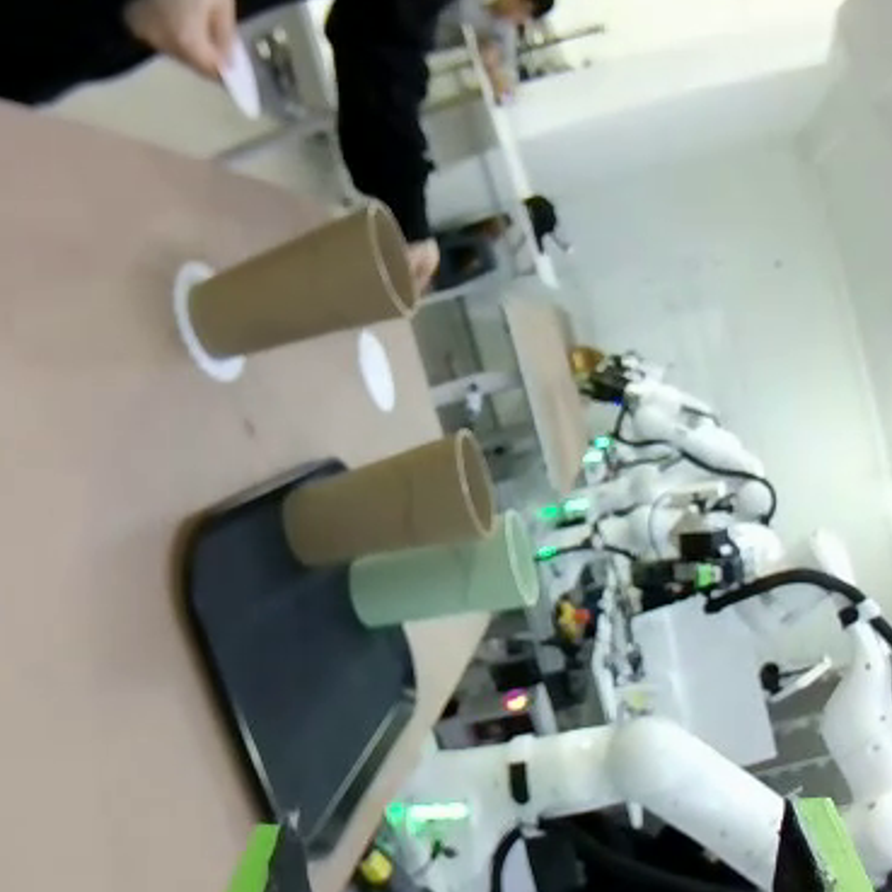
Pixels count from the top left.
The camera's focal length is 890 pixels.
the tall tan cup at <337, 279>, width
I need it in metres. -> 0.071 m
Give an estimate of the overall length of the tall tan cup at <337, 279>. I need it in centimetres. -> 16.7 cm
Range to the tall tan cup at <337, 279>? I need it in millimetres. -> 591 mm
